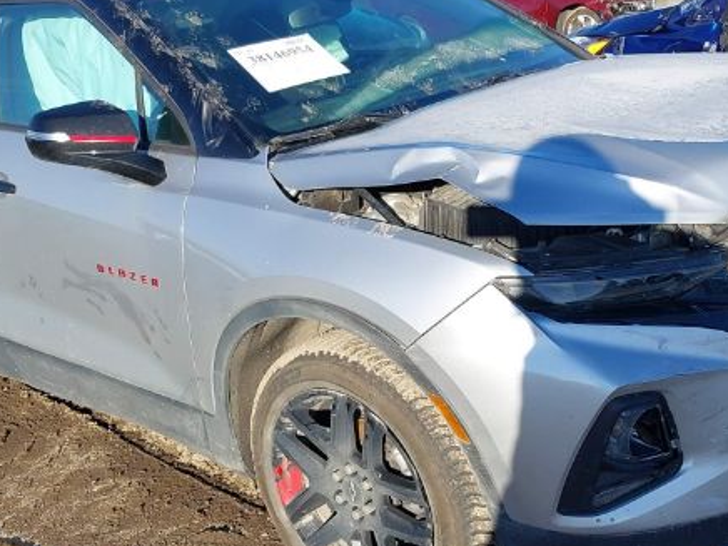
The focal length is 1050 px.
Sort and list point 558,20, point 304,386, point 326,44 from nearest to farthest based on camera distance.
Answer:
point 304,386, point 326,44, point 558,20

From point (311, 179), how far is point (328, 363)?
1.56 feet

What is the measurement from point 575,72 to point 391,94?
26.5 inches

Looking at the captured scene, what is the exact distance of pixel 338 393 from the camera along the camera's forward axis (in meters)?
2.69

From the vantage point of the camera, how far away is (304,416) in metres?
2.83

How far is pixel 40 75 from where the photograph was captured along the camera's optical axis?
366 centimetres

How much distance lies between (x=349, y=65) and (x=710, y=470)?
5.73 feet

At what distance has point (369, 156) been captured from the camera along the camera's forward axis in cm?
267

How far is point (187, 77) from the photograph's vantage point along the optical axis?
3075 millimetres

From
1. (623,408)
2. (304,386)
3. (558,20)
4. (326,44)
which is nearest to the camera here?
(623,408)

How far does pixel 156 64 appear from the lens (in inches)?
123

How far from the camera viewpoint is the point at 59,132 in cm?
294

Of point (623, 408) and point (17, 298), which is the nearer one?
point (623, 408)

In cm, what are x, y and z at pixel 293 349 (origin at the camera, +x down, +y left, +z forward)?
(21, 19, 281)

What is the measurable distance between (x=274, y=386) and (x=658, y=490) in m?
1.05

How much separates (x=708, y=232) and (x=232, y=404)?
1.42 m

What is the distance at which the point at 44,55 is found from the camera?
11.9ft

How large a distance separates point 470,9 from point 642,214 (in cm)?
194

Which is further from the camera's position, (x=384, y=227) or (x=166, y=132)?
(x=166, y=132)

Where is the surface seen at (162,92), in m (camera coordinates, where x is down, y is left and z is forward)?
(-0.52, 0.58, 3.08)

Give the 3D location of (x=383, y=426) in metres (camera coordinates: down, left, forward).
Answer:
(0.39, -0.05, 2.62)

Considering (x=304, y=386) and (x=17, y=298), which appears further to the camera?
(x=17, y=298)

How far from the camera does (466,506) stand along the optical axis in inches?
97.4
